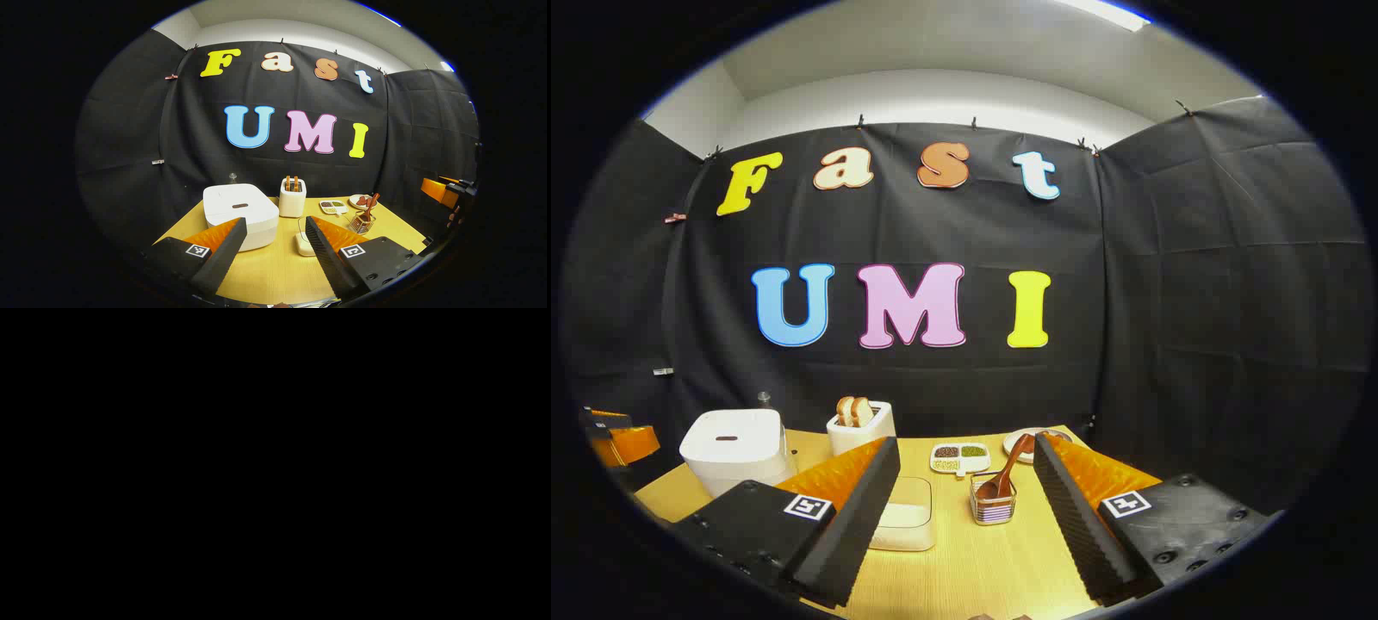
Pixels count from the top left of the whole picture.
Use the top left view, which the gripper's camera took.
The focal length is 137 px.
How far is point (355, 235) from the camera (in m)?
0.085
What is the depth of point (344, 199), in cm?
81.2
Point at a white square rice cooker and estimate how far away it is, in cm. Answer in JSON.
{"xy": [239, 211], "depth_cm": 34.7}
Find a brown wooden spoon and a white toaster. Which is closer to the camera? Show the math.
Brown wooden spoon: at (369, 206), depth ~ 46.5 cm
White toaster: at (293, 197), depth ~ 59.2 cm
Comparison: 46.5 < 59.2
Closer to the camera: brown wooden spoon
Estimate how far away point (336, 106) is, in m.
0.846
